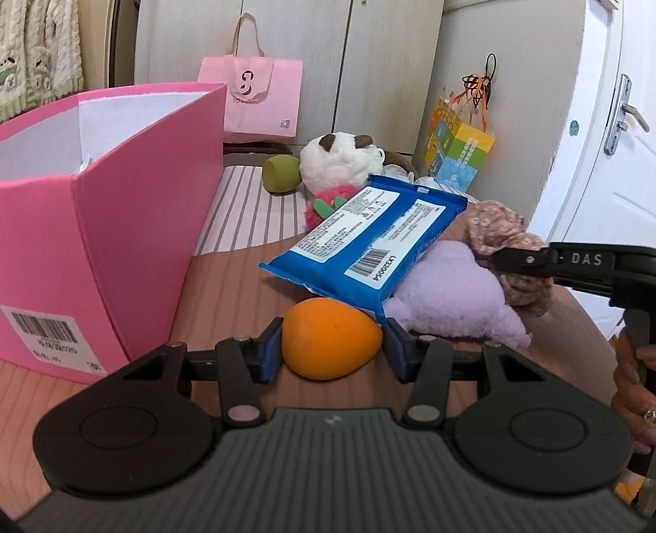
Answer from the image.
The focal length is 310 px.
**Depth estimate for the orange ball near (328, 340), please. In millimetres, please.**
approx. 132 mm

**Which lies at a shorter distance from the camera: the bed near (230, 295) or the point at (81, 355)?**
the point at (81, 355)

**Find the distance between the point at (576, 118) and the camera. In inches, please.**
approx. 17.0 in

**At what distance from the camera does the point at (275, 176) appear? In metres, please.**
approx. 0.299 m

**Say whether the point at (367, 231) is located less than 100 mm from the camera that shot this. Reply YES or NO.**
NO

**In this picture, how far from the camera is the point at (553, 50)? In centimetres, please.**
approx. 41.3 cm

